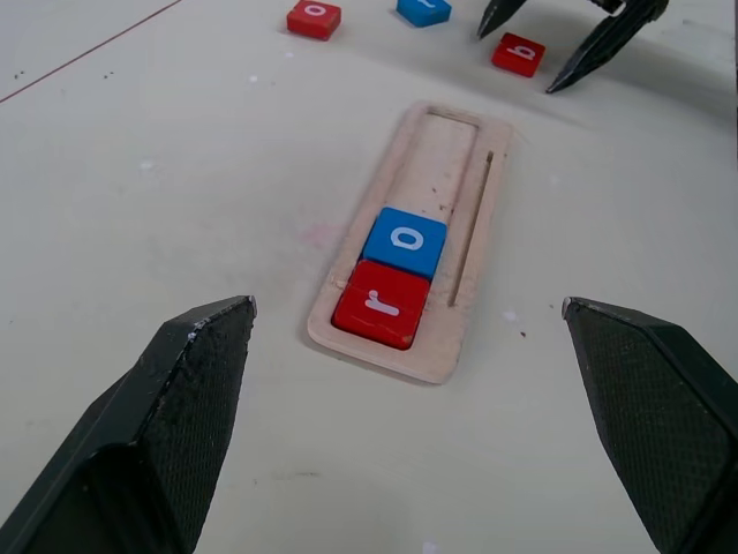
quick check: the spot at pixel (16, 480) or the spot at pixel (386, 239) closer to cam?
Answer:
the spot at pixel (16, 480)
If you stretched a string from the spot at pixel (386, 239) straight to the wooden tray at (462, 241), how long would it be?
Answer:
3.5 cm
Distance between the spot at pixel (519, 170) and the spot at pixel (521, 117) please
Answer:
5.0 cm
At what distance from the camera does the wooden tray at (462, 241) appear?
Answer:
20.3 cm
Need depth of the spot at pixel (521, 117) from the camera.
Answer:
26.8 cm
